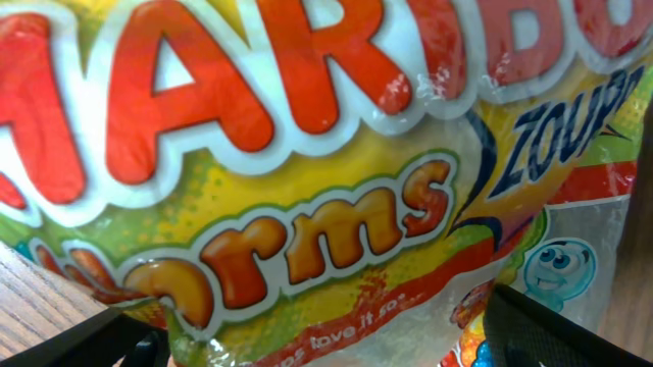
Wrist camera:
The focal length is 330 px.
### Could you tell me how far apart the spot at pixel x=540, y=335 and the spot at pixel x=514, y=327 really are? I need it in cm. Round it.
1 cm

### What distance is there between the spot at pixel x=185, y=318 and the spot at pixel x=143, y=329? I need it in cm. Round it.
3 cm

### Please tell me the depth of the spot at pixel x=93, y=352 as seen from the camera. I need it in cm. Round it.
6 cm

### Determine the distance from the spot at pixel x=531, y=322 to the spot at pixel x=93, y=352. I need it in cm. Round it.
9 cm

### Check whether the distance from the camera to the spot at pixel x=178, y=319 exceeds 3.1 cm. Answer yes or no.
yes

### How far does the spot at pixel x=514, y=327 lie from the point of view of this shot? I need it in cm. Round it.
8 cm

